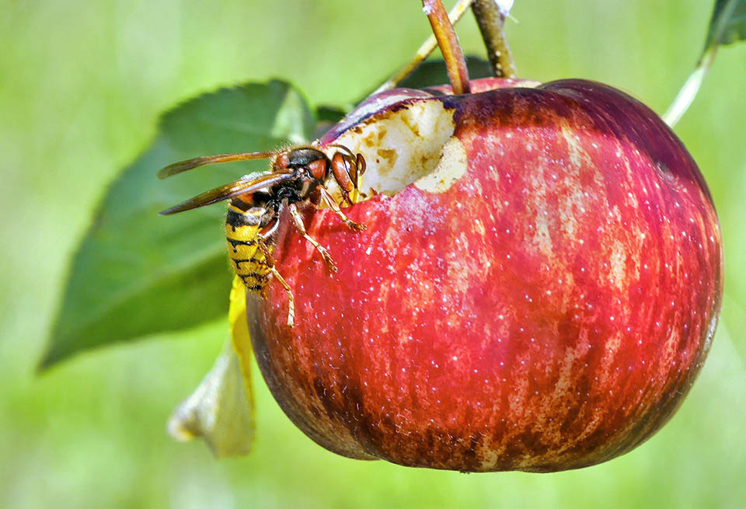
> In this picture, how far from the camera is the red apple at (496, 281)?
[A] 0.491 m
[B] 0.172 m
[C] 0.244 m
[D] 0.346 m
[B] 0.172 m
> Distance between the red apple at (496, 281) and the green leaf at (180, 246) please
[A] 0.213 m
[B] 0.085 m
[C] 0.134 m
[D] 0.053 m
[B] 0.085 m
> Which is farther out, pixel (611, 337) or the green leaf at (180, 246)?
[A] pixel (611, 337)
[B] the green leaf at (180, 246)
[B] the green leaf at (180, 246)
